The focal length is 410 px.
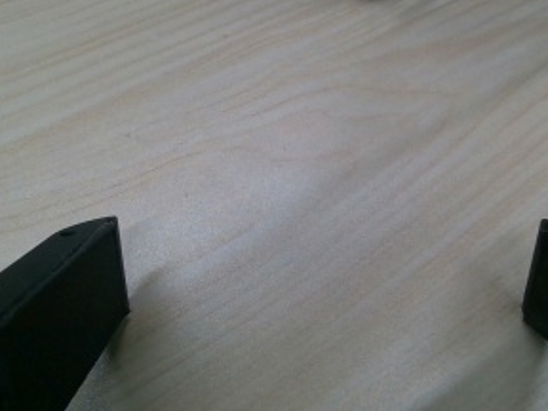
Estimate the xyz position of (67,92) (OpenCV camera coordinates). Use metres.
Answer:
(-0.065, -0.036, 0.132)

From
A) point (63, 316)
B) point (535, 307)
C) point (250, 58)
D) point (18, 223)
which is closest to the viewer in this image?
point (63, 316)

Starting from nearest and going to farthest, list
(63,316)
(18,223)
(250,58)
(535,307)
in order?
(63,316), (535,307), (18,223), (250,58)

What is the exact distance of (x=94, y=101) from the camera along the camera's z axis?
13.0 cm

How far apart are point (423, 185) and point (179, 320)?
0.07m

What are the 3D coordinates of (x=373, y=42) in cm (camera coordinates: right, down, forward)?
(3.3, -5.4, 13.7)

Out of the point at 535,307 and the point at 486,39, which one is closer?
the point at 535,307

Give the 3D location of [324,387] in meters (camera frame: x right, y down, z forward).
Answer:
(0.011, 0.040, 0.090)

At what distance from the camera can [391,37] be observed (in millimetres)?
138

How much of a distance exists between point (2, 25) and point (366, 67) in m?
0.13

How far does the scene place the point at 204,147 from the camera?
0.12 meters

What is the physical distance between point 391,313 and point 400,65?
0.08m

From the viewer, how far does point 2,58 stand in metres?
0.14

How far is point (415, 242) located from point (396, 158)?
0.03 metres

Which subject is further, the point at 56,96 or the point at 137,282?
the point at 56,96

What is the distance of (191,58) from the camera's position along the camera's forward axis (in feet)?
0.45

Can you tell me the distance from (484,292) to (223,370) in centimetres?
6.4

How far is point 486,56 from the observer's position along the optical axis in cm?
13.3

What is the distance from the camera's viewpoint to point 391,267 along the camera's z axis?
0.333 ft

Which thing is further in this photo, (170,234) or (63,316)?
(170,234)

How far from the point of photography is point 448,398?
0.09 meters

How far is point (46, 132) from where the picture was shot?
12.5 centimetres
